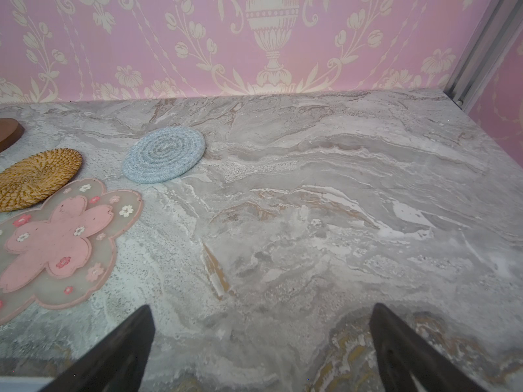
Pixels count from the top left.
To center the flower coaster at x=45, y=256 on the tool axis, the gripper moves 0.20 metres to the left and 0.05 metres down.
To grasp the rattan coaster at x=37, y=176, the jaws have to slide left.
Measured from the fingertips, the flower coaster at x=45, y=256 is 0.23 metres away.
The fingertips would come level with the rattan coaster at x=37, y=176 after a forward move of 0.19 metres.
